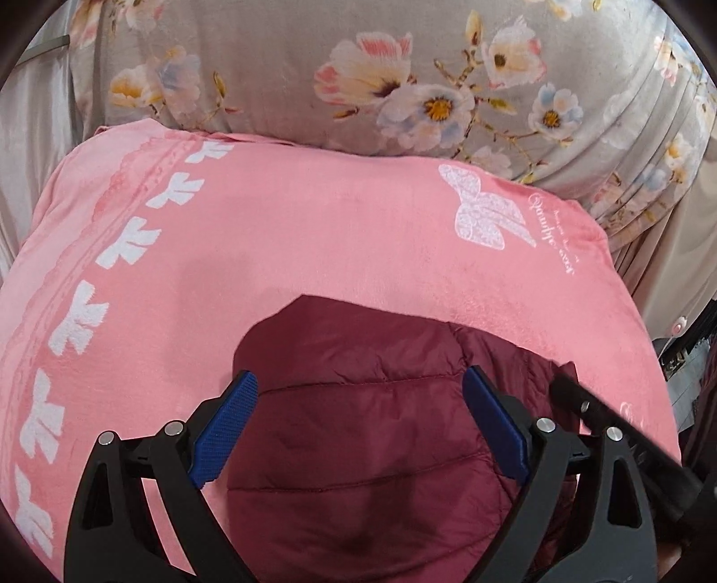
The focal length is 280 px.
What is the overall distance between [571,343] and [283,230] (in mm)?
481

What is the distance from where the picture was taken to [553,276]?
0.437 metres

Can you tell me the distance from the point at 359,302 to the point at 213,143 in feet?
1.733

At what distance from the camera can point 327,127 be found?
52.7cm

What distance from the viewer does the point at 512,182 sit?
61.4 cm

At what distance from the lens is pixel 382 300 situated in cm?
33.5

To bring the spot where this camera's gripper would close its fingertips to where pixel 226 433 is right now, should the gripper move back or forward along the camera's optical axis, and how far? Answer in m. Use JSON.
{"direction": "back", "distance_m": 0.050}

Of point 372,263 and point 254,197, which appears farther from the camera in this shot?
point 254,197

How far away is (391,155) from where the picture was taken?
61.3cm

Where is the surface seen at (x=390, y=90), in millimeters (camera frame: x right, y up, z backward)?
(63, 397, -438)

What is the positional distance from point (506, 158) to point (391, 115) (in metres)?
0.328

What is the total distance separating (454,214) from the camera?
48.8 cm

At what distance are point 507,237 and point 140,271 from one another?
628mm

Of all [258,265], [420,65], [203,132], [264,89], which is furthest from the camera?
[203,132]

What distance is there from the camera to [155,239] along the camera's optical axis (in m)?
0.334

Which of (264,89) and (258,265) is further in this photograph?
(264,89)

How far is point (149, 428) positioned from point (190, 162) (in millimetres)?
519

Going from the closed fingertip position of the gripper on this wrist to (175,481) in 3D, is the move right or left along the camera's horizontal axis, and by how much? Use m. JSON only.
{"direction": "left", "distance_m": 0.046}

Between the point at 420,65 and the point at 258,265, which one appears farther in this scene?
the point at 420,65

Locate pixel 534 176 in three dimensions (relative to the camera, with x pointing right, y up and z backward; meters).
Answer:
(0.480, 0.311, -0.589)

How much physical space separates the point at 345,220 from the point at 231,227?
17.7 cm

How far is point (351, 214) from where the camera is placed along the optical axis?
0.434 m

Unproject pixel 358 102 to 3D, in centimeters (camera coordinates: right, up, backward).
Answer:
(0.0, 38.2, -46.4)

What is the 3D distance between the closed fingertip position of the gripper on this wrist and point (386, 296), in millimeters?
214

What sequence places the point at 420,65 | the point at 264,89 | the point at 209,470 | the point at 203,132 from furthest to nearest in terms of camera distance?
the point at 203,132
the point at 264,89
the point at 420,65
the point at 209,470

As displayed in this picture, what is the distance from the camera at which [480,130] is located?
1.759ft

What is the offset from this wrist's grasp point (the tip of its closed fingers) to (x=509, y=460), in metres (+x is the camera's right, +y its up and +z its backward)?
(0.048, -0.019, 0.065)
